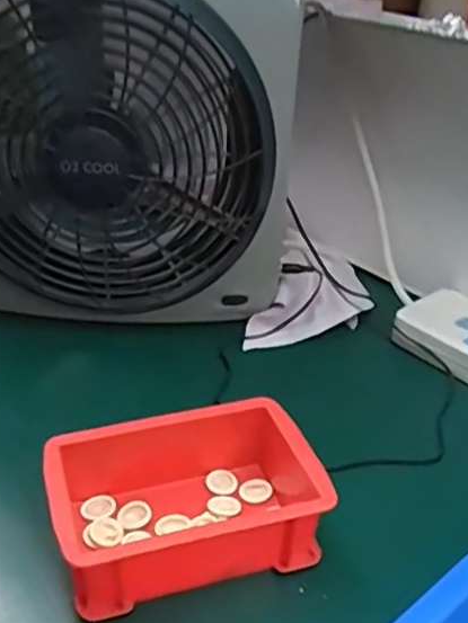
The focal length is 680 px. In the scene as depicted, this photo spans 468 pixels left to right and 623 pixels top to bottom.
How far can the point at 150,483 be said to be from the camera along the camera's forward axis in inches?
17.20

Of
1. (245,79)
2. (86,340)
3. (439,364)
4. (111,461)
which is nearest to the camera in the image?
(111,461)

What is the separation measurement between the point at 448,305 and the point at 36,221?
0.355 meters

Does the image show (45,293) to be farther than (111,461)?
Yes

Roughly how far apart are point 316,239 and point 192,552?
0.406 metres

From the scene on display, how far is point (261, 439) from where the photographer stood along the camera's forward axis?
44.1 cm

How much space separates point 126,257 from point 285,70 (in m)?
0.200

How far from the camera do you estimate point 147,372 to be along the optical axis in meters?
0.651

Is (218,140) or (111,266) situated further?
(111,266)

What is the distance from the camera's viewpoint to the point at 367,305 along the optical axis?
619 millimetres

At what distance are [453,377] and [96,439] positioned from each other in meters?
0.297

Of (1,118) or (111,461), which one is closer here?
(111,461)

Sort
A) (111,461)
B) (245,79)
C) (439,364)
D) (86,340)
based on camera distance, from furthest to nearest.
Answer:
(86,340), (439,364), (245,79), (111,461)

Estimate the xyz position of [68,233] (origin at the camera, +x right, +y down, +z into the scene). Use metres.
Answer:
(-0.136, -0.064, 0.557)

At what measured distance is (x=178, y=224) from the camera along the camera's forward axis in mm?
567

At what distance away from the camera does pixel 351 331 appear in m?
0.611

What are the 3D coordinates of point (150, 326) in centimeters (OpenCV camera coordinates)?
(-7.7, 1.4, 62.5)

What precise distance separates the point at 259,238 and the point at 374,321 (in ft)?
0.445

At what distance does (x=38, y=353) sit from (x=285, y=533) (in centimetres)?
36.9

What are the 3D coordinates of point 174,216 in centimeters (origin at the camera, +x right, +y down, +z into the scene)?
(-4.9, -7.8, 56.4)

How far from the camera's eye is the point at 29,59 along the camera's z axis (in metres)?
0.506

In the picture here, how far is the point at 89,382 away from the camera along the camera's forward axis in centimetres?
66.4

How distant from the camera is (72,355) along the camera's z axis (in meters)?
0.650
